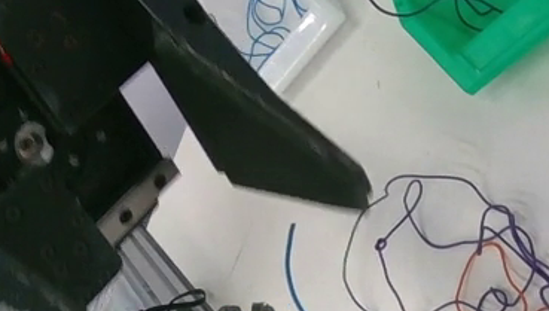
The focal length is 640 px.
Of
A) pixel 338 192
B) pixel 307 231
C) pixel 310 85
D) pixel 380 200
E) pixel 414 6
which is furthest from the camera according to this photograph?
pixel 310 85

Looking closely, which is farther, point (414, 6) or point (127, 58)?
point (414, 6)

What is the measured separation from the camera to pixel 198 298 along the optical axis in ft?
2.239

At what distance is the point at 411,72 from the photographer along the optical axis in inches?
20.57

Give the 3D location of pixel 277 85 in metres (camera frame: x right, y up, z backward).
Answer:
(0.001, 0.067, -0.632)

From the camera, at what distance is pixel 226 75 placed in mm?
208

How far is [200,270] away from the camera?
0.703 meters

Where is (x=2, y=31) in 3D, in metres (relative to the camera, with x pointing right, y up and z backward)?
(-0.084, 0.038, -0.200)

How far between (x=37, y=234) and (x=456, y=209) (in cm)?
32.3

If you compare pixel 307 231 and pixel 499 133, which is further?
pixel 307 231

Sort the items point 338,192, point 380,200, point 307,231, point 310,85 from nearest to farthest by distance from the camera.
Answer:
1. point 338,192
2. point 380,200
3. point 307,231
4. point 310,85

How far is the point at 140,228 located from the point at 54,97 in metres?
0.654

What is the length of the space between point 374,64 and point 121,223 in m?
0.363

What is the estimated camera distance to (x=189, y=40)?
21.1cm

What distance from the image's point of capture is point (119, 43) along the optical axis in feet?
0.739

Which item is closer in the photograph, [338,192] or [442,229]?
[338,192]

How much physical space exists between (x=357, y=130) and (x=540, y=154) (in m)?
0.170

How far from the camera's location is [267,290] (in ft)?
1.975

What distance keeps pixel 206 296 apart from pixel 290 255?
14.2cm

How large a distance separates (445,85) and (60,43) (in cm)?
34.3

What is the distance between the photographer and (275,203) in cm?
62.3

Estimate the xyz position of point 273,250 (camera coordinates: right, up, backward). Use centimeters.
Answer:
(-0.3, -9.0, -60.7)

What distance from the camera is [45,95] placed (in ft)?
0.683
